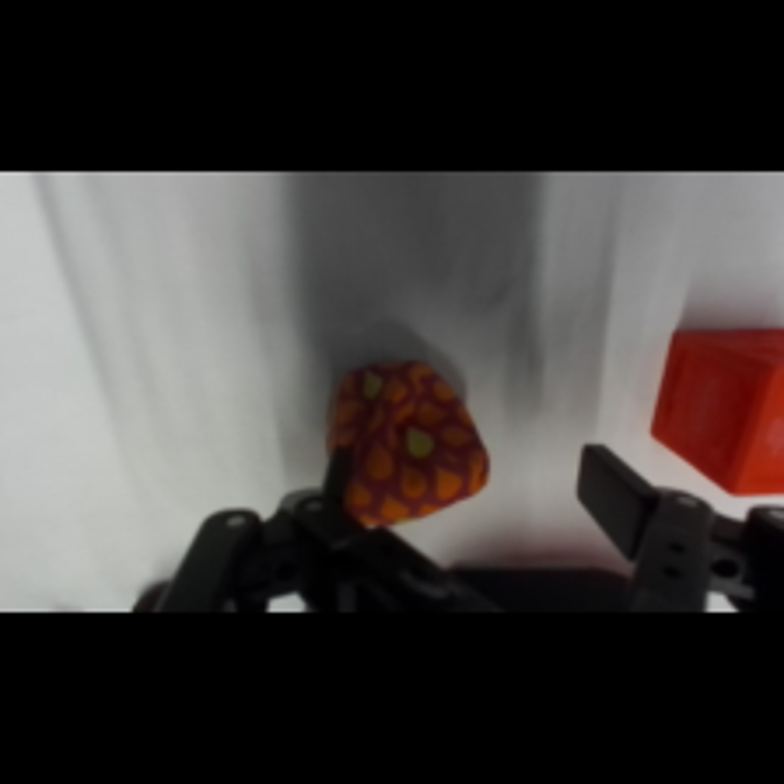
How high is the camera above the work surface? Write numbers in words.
nineteen centimetres

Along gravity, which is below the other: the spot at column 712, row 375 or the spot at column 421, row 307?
the spot at column 421, row 307

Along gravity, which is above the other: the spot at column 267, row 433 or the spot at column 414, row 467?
the spot at column 414, row 467

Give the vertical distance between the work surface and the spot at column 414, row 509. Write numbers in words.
six centimetres

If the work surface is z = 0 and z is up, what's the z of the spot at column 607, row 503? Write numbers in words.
eight centimetres

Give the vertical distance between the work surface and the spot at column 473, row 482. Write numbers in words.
five centimetres

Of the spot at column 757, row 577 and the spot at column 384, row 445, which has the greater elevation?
the spot at column 757, row 577

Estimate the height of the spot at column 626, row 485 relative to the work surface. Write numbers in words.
nine centimetres

